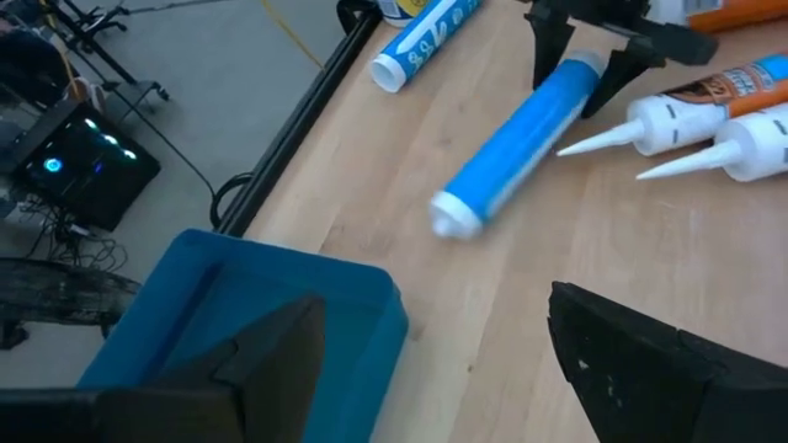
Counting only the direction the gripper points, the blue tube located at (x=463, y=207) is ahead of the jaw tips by 212 millimetres.
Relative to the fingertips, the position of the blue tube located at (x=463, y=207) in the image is higher.
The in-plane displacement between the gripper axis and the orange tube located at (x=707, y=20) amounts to 283 millimetres to the right and 111 millimetres up.
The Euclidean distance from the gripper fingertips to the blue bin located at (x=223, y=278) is 383 millimetres.
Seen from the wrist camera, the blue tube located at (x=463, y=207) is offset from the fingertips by 43 millimetres to the right.
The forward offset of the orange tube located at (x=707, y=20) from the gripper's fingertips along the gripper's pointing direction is 324 millimetres.
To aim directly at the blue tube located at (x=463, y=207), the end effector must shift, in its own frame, down.
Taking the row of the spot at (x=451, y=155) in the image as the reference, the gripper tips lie below it.
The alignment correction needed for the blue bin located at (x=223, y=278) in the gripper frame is 201 millimetres to the left and 147 millimetres down.
